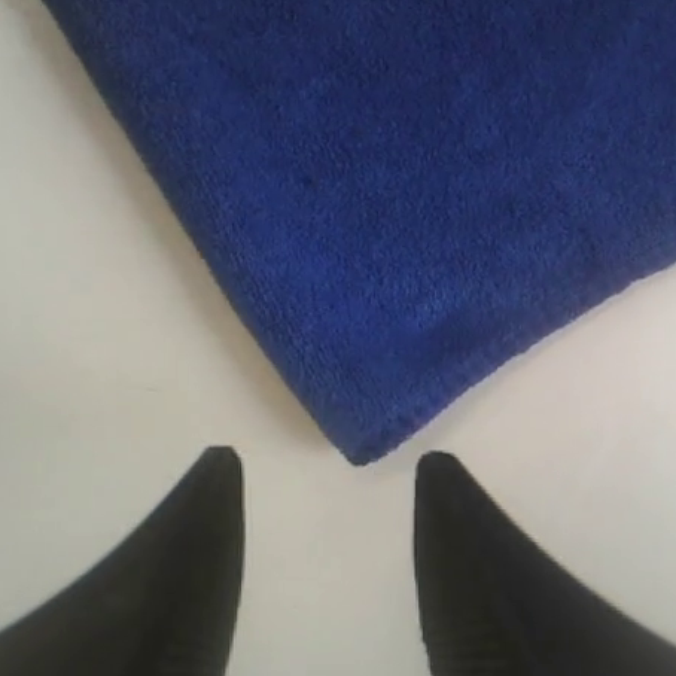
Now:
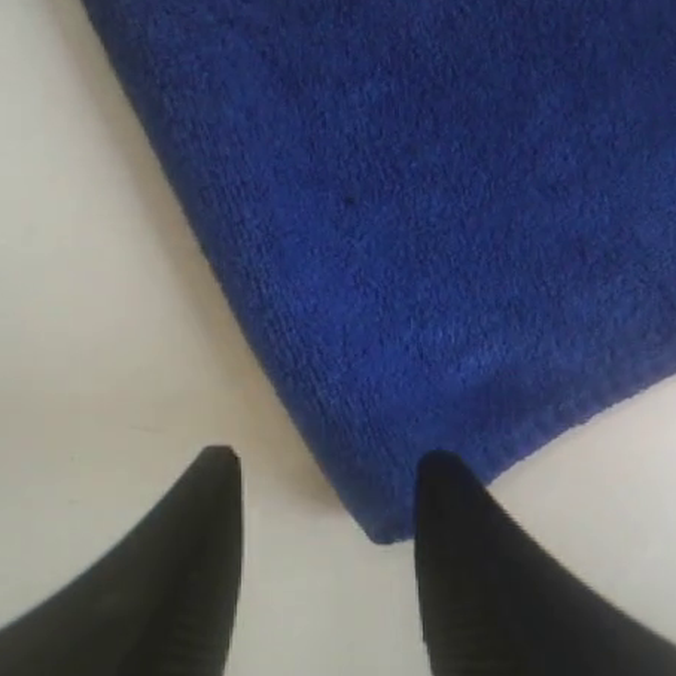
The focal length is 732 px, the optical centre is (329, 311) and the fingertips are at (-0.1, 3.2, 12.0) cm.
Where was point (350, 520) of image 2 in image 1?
[332, 448]
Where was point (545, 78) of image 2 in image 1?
[465, 60]
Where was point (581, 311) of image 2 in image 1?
[515, 257]
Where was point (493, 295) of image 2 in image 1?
[438, 250]
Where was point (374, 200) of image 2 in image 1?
[328, 177]
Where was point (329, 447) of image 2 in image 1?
[307, 386]
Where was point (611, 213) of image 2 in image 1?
[532, 171]
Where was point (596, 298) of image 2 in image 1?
[526, 245]
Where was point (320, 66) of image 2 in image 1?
[271, 68]
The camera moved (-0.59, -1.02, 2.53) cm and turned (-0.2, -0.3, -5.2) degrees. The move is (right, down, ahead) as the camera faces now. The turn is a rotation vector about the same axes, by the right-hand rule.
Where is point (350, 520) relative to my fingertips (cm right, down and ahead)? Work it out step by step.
In image 1: (332, 448)
Lens distortion: small
Corrected for the turn = (332, 448) rotated by (0.2, 0.3, 5.2) degrees = (324, 445)
Shift in y = 445 - 520 = -75 px
Pixels from centre = 445 - 311 = 134 px
Depth = (focal length · move down - pixels from centre · move ahead) / shift = (732 · (-1.02) - 134 · 2.53) / (-75) = (-746.64 - 339.02) / (-75) = -1085.66 / (-75) = 14.5 cm
Right of the camera = (x - centre x) · depth / focal length = (350 - 329) · 14.5 / 732 = 0.4 cm
Down from the camera = (y - centre y) · depth / focal length = (520 - 311) · 14.5 / 732 = 4.1 cm
Offset = (right, down, depth) - fingertips = (0.4, 4.1, 14.5) - (-0.1, 3.2, 12.0) = (0.5, 0.9, 2.5) cm
Would closing now pinch that exact spot? no
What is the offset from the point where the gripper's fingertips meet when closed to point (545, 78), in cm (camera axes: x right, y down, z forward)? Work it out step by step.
In image 1: (465, 60)
Lens distortion: small
Corrected for the turn = (465, 60) rotated by (0.2, 0.3, 5.2) degrees = (491, 70)
Shift in x = 491 - 545 = -54 px
Pixels from centre = 491 - 329 = 162 px
Depth = (focal length · move right - pixels from centre · move ahead) / shift = (732 · (-0.59) - 162 · 2.53) / (-54) = (-431.88 - 409.86) / (-54) = -841.74 / (-54) = 15.6 cm
Right of the camera = (x - centre x) · depth / focal length = (545 - 329) · 15.6 / 732 = 4.6 cm
Down from the camera = (y - centre y) · depth / focal length = (78 - 311) · 15.6 / 732 = -5.0 cm
Offset = (right, down, depth) - fingertips = (4.6, -5.0, 15.6) - (-0.1, 3.2, 12.0) = (4.7, -8.2, 3.6) cm
Would closing now pinch that exact spot? no
